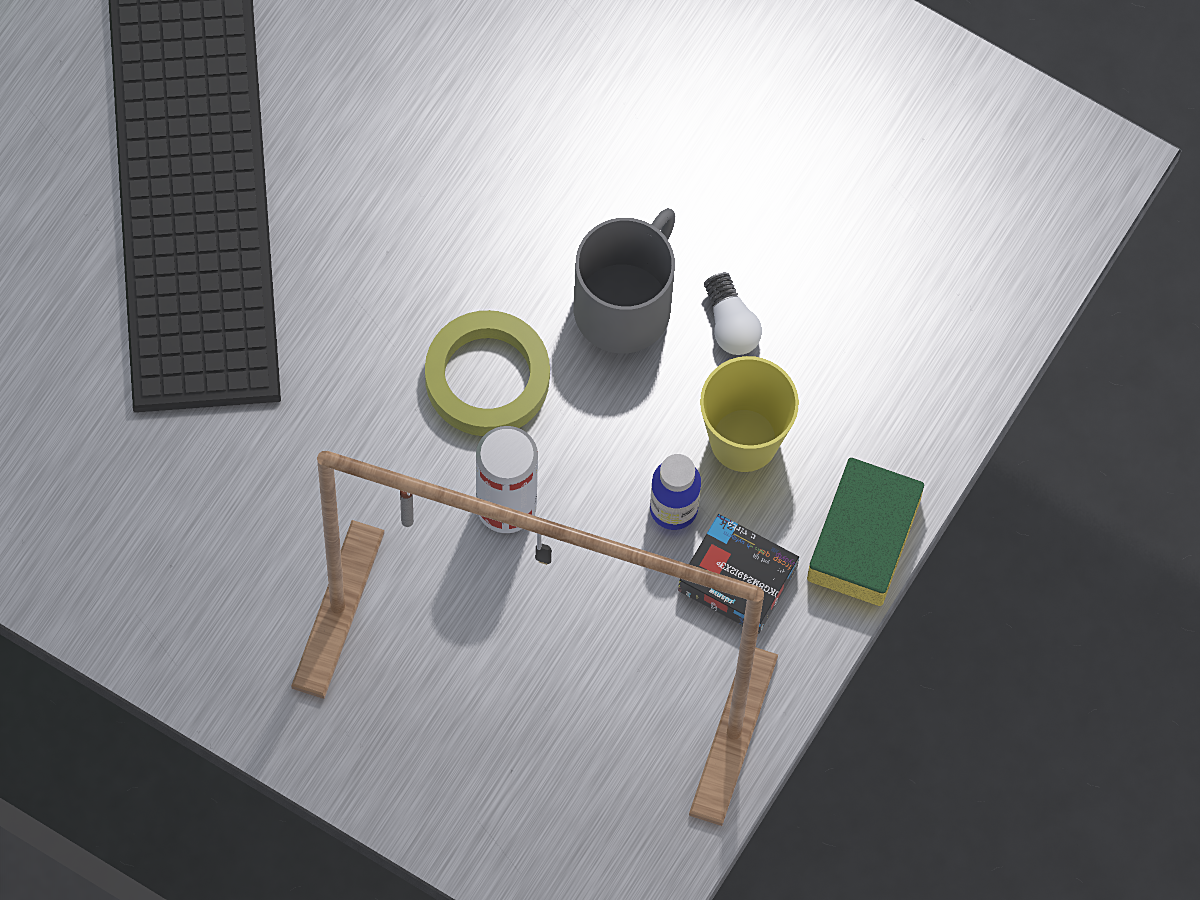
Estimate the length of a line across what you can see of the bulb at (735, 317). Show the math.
Physical size ~ 7.7 cm
Opposite edges: (725, 272), (743, 353)
Size in pixels = sqrt((743 - 725)**2 + (353 - 272)**2) = 83 px
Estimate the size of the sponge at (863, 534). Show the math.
Physical size ~ 11.4 cm
Opposite edges: (843, 592), (887, 470)
Size in pixels = sqrt((887 - 843)**2 + (592 - 470)**2) = 130 px
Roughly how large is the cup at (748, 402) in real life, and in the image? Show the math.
Physical size ~ 9.6 cm
Opposite edges: (716, 456), (773, 363)
Size in pixels = sqrt((773 - 716)**2 + (456 - 363)**2) = 109 px
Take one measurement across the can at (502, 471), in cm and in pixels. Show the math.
Physical size ~ 5.2 cm
Opposite edges: (476, 471), (537, 471)
Size in pixels = 537 - 476 = 61 px
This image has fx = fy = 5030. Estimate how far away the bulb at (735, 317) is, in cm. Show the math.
Distance from the camera = focal length * physical size / size in pixels = 5030 * 7.7 / 83 = 466.6 cm
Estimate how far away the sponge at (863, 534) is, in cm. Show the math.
Distance from the camera = focal length * physical size / size in pixels = 5030 * 11.4 / 130 = 441.1 cm
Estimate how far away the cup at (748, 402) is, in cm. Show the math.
Distance from the camera = focal length * physical size / size in pixels = 5030 * 9.6 / 109 = 443.0 cm
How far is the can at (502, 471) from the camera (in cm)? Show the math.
Distance from the camera = focal length * physical size / size in pixels = 5030 * 5.2 / 61 = 428.8 cm
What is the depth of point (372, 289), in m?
4.471
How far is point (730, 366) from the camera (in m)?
4.359
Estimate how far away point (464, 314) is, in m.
4.439
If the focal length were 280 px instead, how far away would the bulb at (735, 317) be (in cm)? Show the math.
Distance from the camera = focal length * physical size / size in pixels = 280 * 7.7 / 83 = 26.0 cm
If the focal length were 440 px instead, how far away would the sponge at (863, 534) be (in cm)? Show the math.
Distance from the camera = focal length * physical size / size in pixels = 440 * 11.4 / 130 = 38.6 cm
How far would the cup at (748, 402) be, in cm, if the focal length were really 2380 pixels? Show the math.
Distance from the camera = focal length * physical size / size in pixels = 2380 * 9.6 / 109 = 209.6 cm
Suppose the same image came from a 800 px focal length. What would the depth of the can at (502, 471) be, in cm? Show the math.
Distance from the camera = focal length * physical size / size in pixels = 800 * 5.2 / 61 = 68.2 cm
